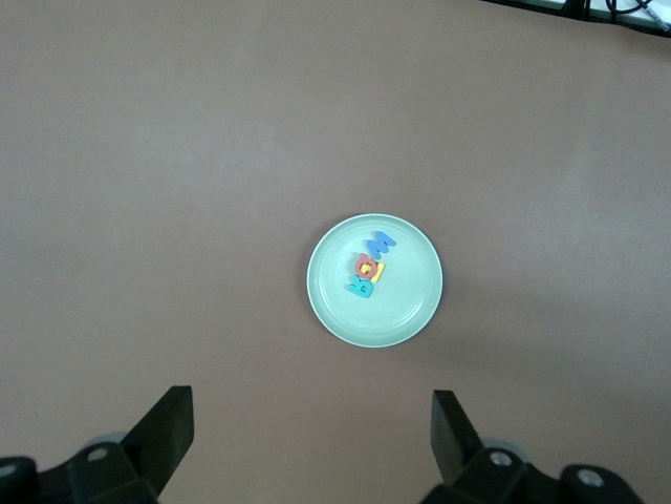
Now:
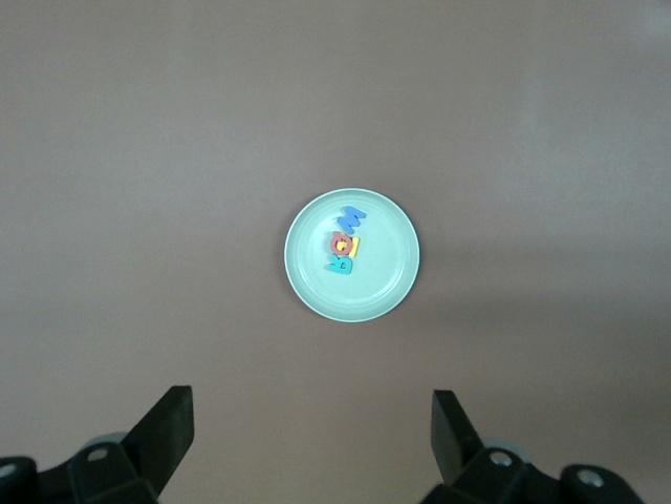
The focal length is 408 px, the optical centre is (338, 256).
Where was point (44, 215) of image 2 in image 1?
[78, 181]
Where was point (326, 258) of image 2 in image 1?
[348, 278]
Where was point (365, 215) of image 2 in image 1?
[395, 244]
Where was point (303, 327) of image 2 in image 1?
[311, 341]
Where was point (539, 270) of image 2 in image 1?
[555, 330]
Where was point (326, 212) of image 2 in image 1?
[357, 233]
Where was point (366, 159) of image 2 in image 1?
[406, 188]
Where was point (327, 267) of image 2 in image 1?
[347, 287]
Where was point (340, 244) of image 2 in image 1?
[364, 266]
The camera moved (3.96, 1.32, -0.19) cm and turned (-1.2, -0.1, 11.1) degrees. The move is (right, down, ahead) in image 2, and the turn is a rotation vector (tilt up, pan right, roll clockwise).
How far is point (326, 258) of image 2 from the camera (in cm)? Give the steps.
Match in image 1: (348, 278)
Lens distortion: small
Without the rotation = (348, 278) rotated by (1.2, 0.1, -11.1) degrees = (352, 267)
Shift in x = 352 − 326 = 26 px
Pixels from centre = 352 − 338 = 14 px
Depth = (focal length × move right − pixels from centre × move ahead) / shift = (408 × 3.96 − 14 × (-0.19)) / 26 = (1615.68 − (-2.66)) / 26 = 1618.34 / 26 = 62.2 cm
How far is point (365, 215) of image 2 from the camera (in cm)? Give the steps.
Match in image 1: (395, 244)
Lens distortion: small
Without the rotation = (395, 244) rotated by (1.2, 0.1, -11.1) degrees = (392, 225)
Shift in x = 392 − 365 = 27 px
Pixels from centre = 392 − 338 = 54 px
Depth = (focal length × move right − pixels from centre × move ahead) / shift = (408 × 3.96 − 54 × (-0.19)) / 27 = (1615.68 − (-10.26)) / 27 = 1625.94 / 27 = 60.2 cm
